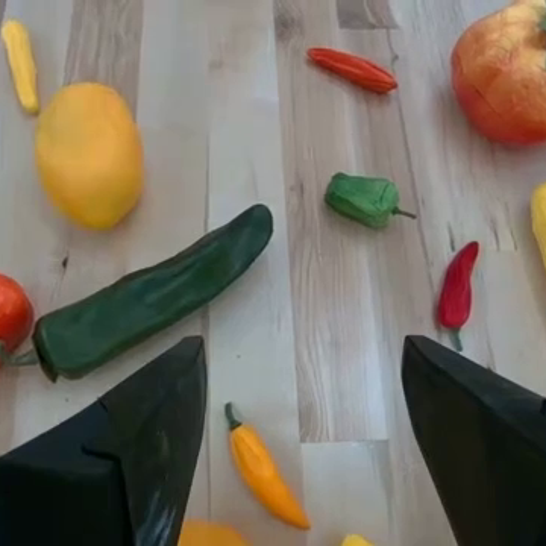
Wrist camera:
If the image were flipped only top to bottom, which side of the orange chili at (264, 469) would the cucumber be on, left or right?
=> left
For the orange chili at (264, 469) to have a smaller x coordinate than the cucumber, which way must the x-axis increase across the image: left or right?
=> left
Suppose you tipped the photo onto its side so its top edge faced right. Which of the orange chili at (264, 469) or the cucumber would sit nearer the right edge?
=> the cucumber
